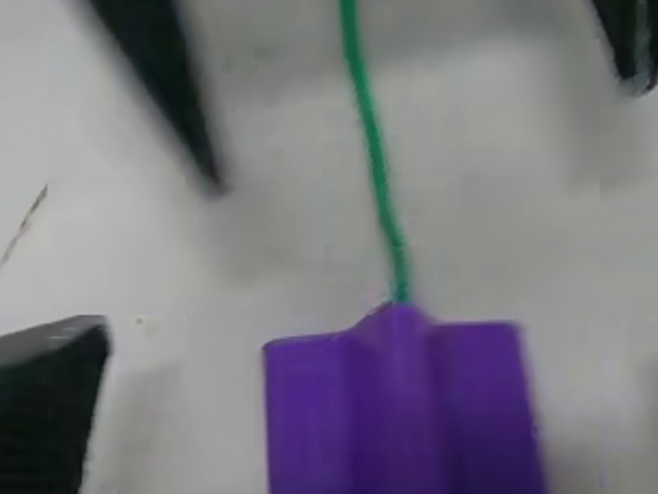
- which of the spot at pixel (x=602, y=486) and the spot at pixel (x=436, y=1) does the camera see from farther away
a. the spot at pixel (x=602, y=486) b. the spot at pixel (x=436, y=1)
- b. the spot at pixel (x=436, y=1)
- Which one is closer to the lens, the spot at pixel (x=333, y=354) or the spot at pixel (x=16, y=283), in this image?
a. the spot at pixel (x=333, y=354) b. the spot at pixel (x=16, y=283)
- a. the spot at pixel (x=333, y=354)
- Would you say the spot at pixel (x=184, y=42) is behind the spot at pixel (x=234, y=361), depth-wise, from the camera's view?
a. Yes b. No
- b. No
